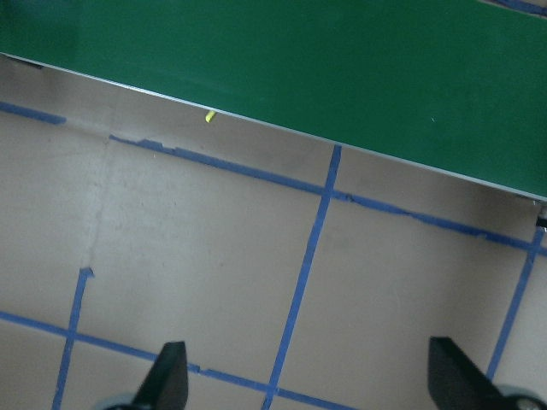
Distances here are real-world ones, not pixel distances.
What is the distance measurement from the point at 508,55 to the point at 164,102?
0.34m

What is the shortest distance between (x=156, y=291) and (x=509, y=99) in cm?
41.8

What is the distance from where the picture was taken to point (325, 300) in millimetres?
458

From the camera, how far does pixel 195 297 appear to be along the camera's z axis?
0.46 m

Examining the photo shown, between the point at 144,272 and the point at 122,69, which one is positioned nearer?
the point at 122,69

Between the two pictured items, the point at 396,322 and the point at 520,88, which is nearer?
the point at 520,88

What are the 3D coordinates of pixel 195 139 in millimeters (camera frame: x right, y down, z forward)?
(-91, -72, 442)

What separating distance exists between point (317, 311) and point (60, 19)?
0.40 meters

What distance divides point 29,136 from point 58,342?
24.7cm

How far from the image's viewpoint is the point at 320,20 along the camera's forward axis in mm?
355

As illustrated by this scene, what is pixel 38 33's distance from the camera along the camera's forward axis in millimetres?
364

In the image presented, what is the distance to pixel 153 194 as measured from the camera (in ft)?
1.48

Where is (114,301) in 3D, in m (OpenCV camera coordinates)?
(-0.192, 0.116, 0.467)

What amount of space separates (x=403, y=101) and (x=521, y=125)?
11.0 cm

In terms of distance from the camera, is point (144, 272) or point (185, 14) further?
point (144, 272)

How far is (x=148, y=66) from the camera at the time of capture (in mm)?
363

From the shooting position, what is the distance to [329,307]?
1.507ft

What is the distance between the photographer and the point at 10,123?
1.463 ft

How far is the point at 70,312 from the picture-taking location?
471mm

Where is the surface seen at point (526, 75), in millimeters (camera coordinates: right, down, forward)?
(225, -117, 356)

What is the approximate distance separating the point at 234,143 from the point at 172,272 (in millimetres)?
167
